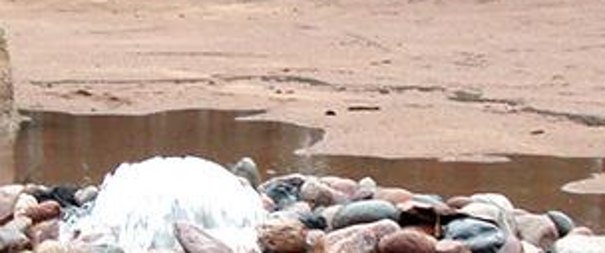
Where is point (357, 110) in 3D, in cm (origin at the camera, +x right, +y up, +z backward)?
(40, 12, -1149)

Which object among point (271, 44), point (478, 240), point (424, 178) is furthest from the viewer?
point (271, 44)

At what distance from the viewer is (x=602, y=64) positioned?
1416cm

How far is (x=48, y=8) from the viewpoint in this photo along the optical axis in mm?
22138

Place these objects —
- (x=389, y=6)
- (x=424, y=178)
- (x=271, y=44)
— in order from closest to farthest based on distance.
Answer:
1. (x=424, y=178)
2. (x=271, y=44)
3. (x=389, y=6)

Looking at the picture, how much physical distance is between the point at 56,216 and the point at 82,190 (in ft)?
1.20

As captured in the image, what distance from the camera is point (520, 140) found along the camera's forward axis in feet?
32.9

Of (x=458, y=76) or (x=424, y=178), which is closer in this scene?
(x=424, y=178)

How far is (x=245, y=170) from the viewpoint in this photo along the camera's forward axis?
24.9 feet

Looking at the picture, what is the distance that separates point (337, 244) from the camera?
6125 mm

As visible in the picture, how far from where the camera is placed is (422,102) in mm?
11852

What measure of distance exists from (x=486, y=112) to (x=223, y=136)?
200 centimetres

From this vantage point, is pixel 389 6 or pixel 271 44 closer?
pixel 271 44

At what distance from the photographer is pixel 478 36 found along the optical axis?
1720 cm

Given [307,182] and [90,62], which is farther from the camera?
[90,62]

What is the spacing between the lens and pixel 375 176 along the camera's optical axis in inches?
346

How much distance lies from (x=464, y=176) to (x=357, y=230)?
2.77 m

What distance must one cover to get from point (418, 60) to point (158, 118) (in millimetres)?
4177

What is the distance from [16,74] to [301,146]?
487cm

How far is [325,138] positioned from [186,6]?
1195 centimetres

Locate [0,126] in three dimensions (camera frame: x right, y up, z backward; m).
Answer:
(-2.06, 0.00, -10.89)

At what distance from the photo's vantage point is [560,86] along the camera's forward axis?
12.7 metres

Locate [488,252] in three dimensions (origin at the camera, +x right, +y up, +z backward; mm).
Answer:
(719, -484, -6078)
